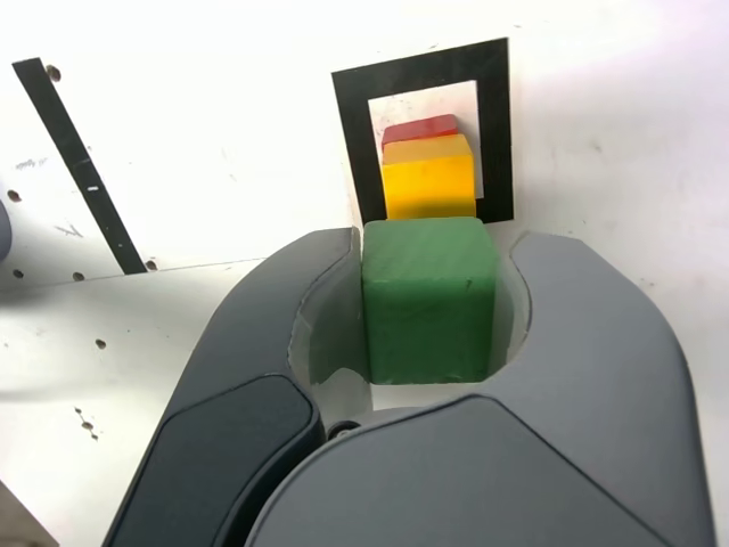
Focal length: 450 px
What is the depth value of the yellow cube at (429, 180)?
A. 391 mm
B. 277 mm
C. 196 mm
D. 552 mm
C.
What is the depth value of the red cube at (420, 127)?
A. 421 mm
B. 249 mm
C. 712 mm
B.
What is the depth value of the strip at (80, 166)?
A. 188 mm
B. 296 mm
B.
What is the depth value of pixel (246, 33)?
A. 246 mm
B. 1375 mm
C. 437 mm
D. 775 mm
A.
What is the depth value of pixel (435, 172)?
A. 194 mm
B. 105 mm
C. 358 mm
A.
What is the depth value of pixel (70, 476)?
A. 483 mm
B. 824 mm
A.
